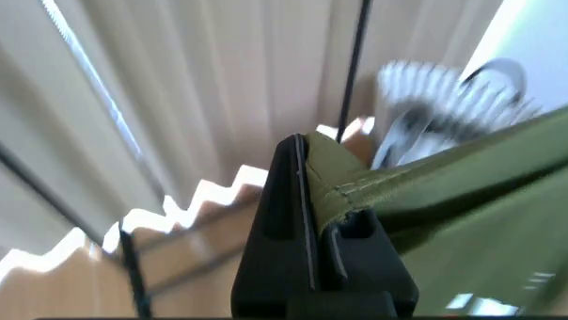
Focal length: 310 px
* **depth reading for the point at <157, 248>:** 1037 mm
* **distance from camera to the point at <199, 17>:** 689 mm
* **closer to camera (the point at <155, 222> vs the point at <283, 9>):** the point at <283, 9>
